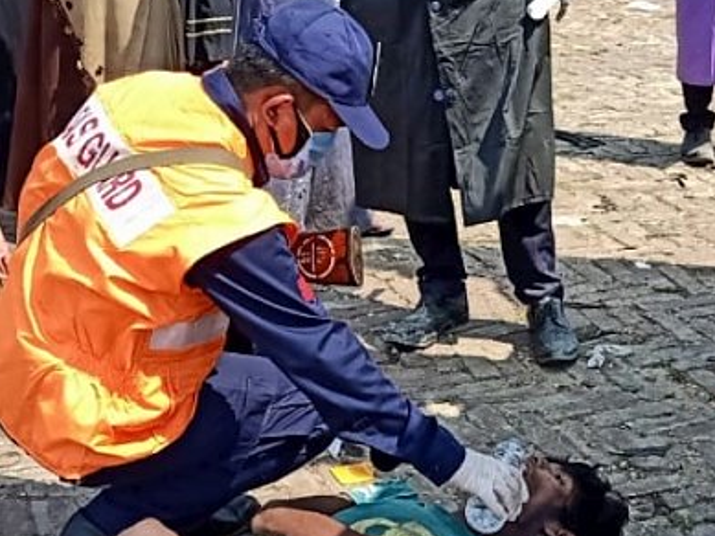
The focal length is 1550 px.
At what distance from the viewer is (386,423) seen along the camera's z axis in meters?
2.90

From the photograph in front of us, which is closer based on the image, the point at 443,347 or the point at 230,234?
the point at 230,234

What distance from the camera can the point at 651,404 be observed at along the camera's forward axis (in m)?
4.26

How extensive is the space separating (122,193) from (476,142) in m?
1.67

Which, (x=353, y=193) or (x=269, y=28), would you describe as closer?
(x=269, y=28)

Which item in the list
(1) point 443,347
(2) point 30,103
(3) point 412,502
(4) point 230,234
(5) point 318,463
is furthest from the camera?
(2) point 30,103

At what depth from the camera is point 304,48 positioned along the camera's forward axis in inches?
117

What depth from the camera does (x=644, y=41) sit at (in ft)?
30.8

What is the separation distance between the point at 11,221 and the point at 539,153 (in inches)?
101

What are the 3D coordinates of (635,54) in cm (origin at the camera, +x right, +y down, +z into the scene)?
(162, -125, 904)

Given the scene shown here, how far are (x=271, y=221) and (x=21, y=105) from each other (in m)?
3.16

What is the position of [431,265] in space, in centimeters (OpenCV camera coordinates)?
(23, -1, 476)

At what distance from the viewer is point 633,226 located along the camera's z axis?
5.83 metres

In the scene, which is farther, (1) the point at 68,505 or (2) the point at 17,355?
(1) the point at 68,505

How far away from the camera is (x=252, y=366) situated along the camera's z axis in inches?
134

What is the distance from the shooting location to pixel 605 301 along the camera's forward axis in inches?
199

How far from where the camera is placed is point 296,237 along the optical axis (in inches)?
205

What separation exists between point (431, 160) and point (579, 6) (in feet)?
21.0

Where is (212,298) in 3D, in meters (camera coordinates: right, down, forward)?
(-0.27, 0.06, 2.91)

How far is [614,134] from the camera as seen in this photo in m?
7.21

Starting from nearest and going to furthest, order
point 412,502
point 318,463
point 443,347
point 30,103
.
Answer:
1. point 412,502
2. point 318,463
3. point 443,347
4. point 30,103

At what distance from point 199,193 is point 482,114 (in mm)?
1666

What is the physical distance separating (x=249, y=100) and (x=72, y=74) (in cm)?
272
